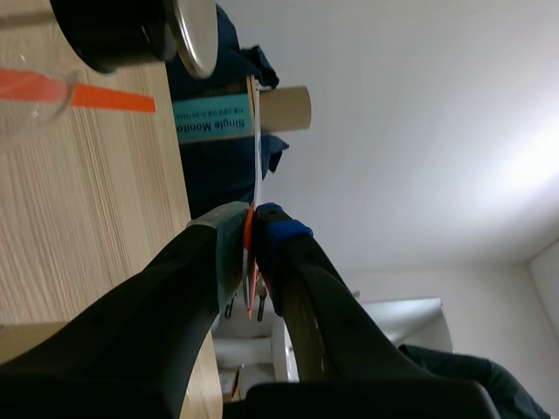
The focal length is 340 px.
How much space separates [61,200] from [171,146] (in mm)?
240

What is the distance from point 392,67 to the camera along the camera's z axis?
3.390 ft

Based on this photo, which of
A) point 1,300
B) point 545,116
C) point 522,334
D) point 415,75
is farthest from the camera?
point 522,334

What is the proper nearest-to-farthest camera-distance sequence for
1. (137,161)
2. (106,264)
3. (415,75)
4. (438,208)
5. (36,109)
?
1. (36,109)
2. (106,264)
3. (137,161)
4. (415,75)
5. (438,208)

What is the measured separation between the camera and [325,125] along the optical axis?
4.039 feet

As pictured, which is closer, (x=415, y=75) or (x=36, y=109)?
(x=36, y=109)

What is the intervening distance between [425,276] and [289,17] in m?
2.070

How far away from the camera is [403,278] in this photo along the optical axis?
8.009ft

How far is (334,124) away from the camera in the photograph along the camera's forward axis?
1.227 meters

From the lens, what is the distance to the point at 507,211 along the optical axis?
1.745 m

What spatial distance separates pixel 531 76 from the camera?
3.463 feet

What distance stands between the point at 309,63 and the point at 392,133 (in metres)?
0.435

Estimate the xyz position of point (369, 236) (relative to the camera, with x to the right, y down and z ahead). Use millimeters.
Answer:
(489, 170, 1968)

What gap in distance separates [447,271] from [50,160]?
2591 mm

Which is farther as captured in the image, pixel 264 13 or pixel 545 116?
pixel 545 116

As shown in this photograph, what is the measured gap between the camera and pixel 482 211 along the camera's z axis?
1744mm

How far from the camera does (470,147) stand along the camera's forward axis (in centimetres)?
132.5

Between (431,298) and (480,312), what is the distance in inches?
12.93

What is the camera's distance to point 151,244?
0.390m

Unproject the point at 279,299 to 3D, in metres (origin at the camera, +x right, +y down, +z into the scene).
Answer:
(-0.001, 0.028, 0.103)

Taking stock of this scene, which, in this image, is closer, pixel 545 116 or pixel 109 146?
pixel 109 146

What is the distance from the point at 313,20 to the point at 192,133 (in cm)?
56.7

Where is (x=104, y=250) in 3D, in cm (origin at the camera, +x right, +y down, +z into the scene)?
(-16.0, 3.8, 30.1)
